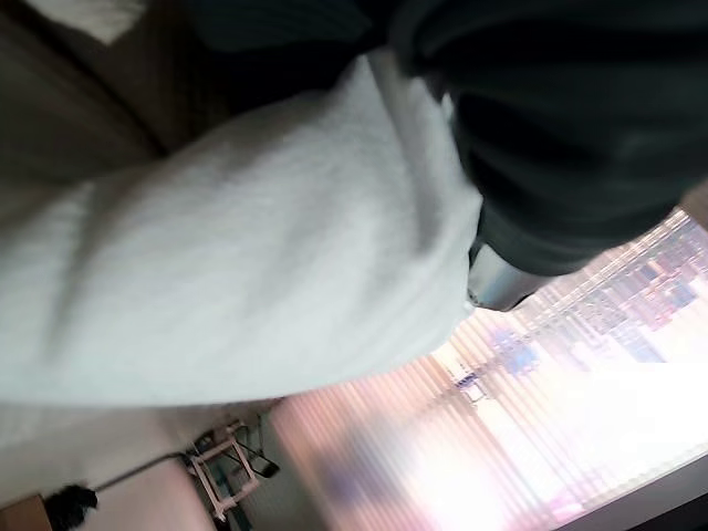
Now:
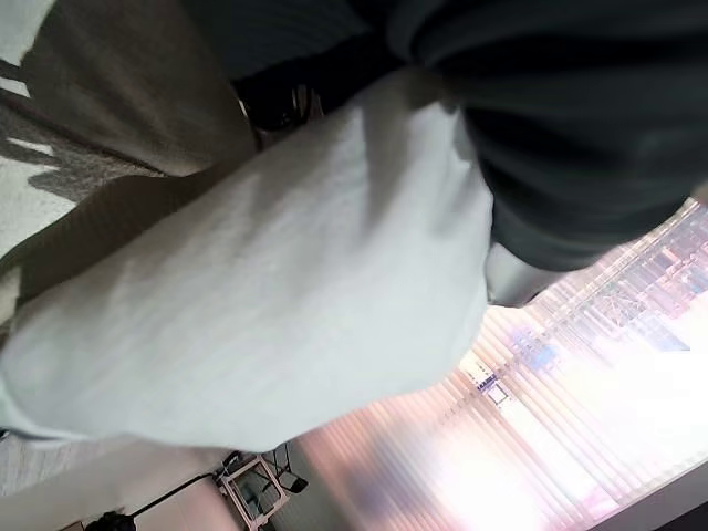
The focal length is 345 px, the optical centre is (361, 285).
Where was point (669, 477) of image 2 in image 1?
[635, 485]
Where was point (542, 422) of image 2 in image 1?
[516, 422]
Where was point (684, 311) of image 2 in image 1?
[664, 323]
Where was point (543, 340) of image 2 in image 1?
[525, 342]
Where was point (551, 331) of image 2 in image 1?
[533, 334]
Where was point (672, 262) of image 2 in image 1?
[657, 274]
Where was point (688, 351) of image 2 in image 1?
[665, 363]
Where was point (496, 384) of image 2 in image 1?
[474, 382]
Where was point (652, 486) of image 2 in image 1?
[616, 492]
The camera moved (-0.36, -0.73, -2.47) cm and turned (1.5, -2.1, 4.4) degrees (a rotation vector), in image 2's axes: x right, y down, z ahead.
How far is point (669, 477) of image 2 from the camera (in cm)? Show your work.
In image 1: (635, 485)
Lens distortion: small
With the camera's turn undone = (635, 485) rotated by (-1.5, 2.1, -4.4) degrees = (677, 481)
Parallax in x = 677 − 669 = 8 px, too small to triangulate
Estimated depth ≈ 111.5 cm
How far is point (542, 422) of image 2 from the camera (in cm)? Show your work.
In image 1: (516, 422)
Lens distortion: small
With the camera's turn undone = (516, 422) rotated by (-1.5, 2.1, -4.4) degrees = (544, 422)
Parallax in x = 544 − 542 = 2 px, too small to triangulate
Estimated depth ≈ 136.9 cm
